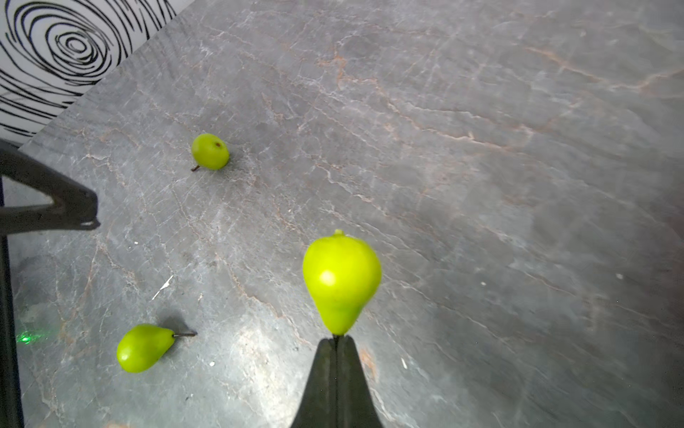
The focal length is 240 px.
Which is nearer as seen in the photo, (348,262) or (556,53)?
(348,262)

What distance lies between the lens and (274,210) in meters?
0.213

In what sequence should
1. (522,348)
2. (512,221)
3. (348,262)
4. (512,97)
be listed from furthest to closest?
(512,97) → (512,221) → (522,348) → (348,262)

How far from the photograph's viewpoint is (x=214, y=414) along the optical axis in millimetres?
174

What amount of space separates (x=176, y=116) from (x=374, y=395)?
328 millimetres

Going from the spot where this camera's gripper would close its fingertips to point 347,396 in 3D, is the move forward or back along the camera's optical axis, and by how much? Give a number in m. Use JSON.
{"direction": "back", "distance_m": 0.031}

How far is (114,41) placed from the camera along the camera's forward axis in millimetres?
378

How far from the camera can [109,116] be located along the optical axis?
313 millimetres

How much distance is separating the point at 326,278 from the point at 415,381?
11.6cm

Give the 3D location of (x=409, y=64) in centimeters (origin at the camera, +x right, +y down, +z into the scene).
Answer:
(7.1, -13.2, 22.7)

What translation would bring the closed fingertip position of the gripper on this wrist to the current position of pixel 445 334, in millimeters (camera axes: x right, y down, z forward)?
(74, 24, 62)

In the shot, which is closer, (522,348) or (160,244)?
(522,348)

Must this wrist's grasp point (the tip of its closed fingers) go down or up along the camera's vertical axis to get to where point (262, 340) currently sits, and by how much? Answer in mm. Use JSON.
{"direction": "down", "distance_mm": 40}

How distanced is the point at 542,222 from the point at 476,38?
0.542ft

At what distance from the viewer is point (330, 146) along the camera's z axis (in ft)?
0.722

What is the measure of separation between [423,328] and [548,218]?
11.0 centimetres

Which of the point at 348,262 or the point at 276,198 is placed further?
the point at 276,198

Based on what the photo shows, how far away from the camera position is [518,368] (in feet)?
0.467

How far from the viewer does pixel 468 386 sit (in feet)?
0.476

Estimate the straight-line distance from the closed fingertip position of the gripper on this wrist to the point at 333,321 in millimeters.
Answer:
14

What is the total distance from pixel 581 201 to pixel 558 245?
3.4cm

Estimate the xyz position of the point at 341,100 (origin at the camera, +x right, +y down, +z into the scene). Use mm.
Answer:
(7, -102, 233)

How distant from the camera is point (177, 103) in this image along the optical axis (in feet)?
0.949

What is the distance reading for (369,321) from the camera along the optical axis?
6.65 inches

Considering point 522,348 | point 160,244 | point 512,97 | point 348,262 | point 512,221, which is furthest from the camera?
point 160,244

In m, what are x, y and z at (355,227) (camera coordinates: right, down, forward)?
(0.017, 0.011, 0.191)

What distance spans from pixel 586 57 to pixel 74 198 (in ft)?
1.143
